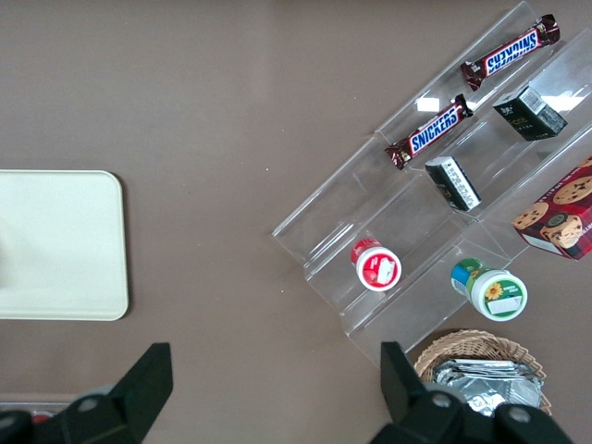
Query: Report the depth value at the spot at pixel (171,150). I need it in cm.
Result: 58.7 cm.
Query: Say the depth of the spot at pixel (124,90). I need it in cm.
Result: 57.6 cm.
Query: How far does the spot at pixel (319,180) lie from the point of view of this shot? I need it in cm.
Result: 59.1 cm.
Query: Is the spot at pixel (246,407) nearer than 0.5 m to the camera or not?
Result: No.
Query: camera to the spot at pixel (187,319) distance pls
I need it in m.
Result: 0.628 m.
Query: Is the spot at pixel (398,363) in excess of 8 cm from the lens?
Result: Yes.
